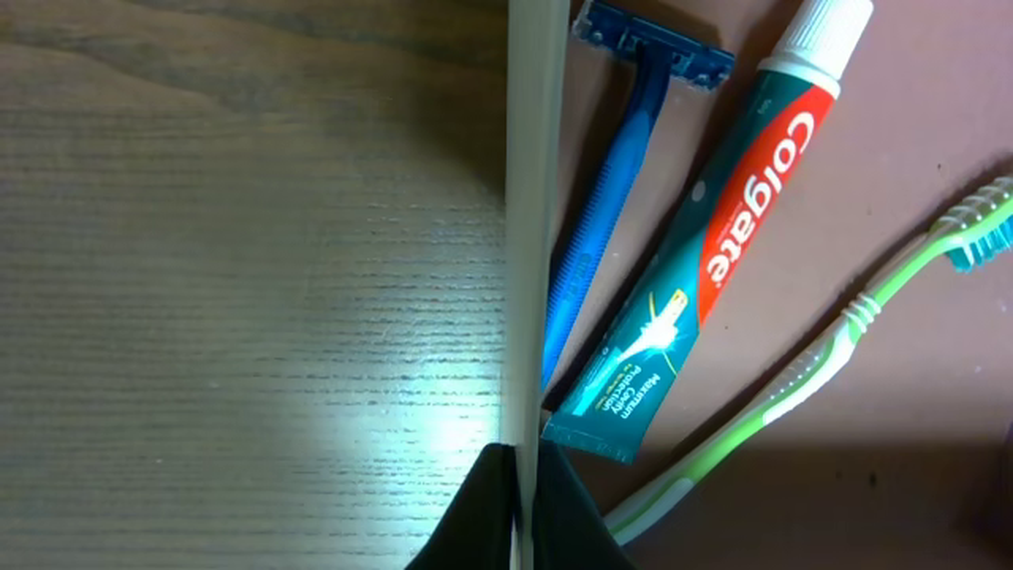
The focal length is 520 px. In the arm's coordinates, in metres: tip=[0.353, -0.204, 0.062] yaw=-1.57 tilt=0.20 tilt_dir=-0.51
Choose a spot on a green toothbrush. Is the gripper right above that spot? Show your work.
Green toothbrush: pixel (808, 380)
Spot straight below the gripper: (486, 330)
Offset right in the picture ≈ 0.107 m
Offset up in the picture ≈ -0.018 m
Picture right, in the arm's axes = (cos(yaw), sin(yaw)) = (cos(-1.57), sin(-1.57)) = (0.001, -1.000)
Picture up, in the arm's axes = (-sin(yaw), cos(yaw)) = (1.000, 0.001)
Move = offset right * picture right + offset up * picture up = 0.107 * (0.001, -1.000) + (-0.018) * (1.000, 0.001) = (-0.018, -0.107) m
Goal = tip + move = (0.353, -0.204) + (-0.018, -0.107) = (0.335, -0.311) m
Distance to move = sqrt((-0.018)^2 + (-0.107)^2) = 0.109 m
Lined up (within 0.02 m)? 0.109 >= 0.02, so no
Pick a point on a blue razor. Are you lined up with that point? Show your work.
Blue razor: pixel (610, 189)
Spot straight below the gripper: (486, 330)
Offset right in the picture ≈ 0.034 m
Offset up in the picture ≈ 0.045 m
Picture right, in the arm's axes = (cos(yaw), sin(yaw)) = (cos(-1.57), sin(-1.57)) = (0.001, -1.000)
Picture up, in the arm's axes = (-sin(yaw), cos(yaw)) = (1.000, 0.001)
Move = offset right * picture right + offset up * picture up = 0.034 * (0.001, -1.000) + 0.045 * (1.000, 0.001) = (0.045, -0.034) m
Goal = tip + move = (0.353, -0.204) + (0.045, -0.034) = (0.398, -0.238) m
Distance to move = sqrt(0.045^2 + (-0.034)^2) = 0.056 m
Lined up (within 0.02 m)? 0.056 >= 0.02, so no
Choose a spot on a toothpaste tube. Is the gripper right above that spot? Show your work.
Toothpaste tube: pixel (714, 238)
Spot straight below the gripper: (486, 330)
Offset right in the picture ≈ 0.063 m
Offset up in the picture ≈ 0.032 m
Picture right, in the arm's axes = (cos(yaw), sin(yaw)) = (cos(-1.57), sin(-1.57)) = (0.001, -1.000)
Picture up, in the arm's axes = (-sin(yaw), cos(yaw)) = (1.000, 0.001)
Move = offset right * picture right + offset up * picture up = 0.063 * (0.001, -1.000) + 0.032 * (1.000, 0.001) = (0.032, -0.063) m
Goal = tip + move = (0.353, -0.204) + (0.032, -0.063) = (0.385, -0.267) m
Distance to move = sqrt(0.032^2 + (-0.063)^2) = 0.071 m
Lined up (within 0.02 m)? 0.071 >= 0.02, so no
